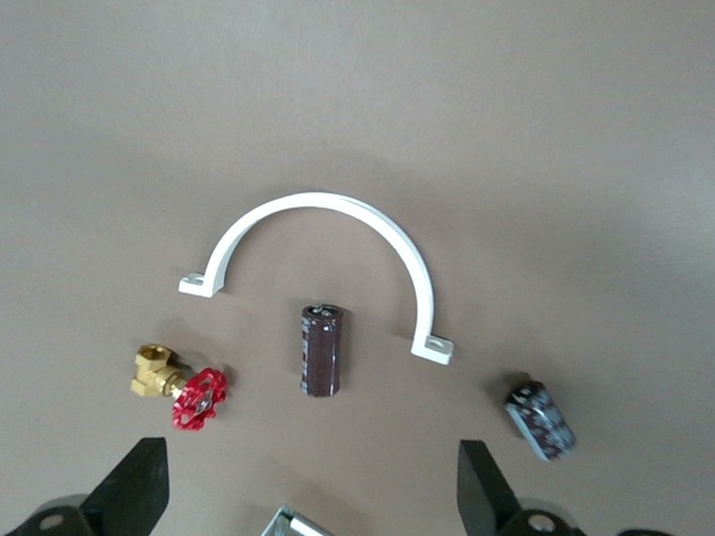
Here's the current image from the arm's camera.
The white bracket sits 18.7 centimetres from the gripper's fingertips.
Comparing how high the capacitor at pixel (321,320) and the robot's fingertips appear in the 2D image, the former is higher.
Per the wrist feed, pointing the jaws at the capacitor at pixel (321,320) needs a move up.
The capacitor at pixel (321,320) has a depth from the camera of 34.2 centimetres.
